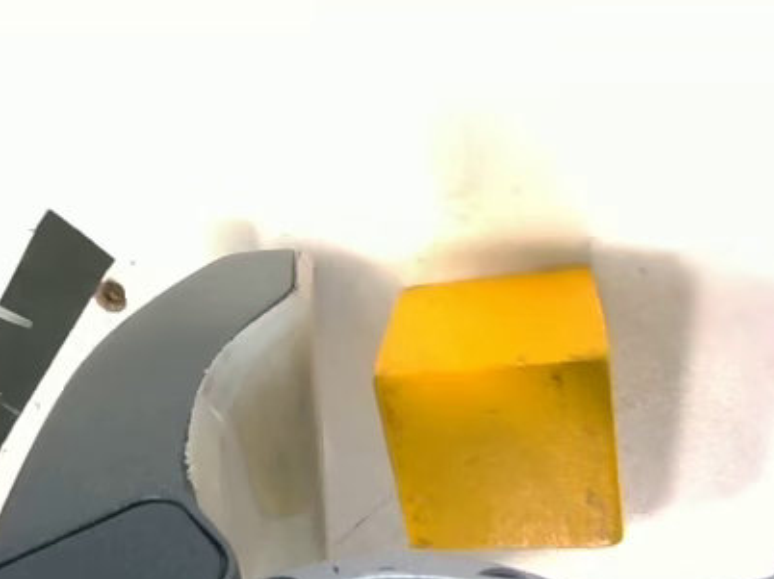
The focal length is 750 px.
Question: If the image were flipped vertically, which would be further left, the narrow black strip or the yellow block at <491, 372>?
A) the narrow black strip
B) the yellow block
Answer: A

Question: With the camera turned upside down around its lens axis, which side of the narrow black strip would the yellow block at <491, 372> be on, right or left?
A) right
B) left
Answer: B

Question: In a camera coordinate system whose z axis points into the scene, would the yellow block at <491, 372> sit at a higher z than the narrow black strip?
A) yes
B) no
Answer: B

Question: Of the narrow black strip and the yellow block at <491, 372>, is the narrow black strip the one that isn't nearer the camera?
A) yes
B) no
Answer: A

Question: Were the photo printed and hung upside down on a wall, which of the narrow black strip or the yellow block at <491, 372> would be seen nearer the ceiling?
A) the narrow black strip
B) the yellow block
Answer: B

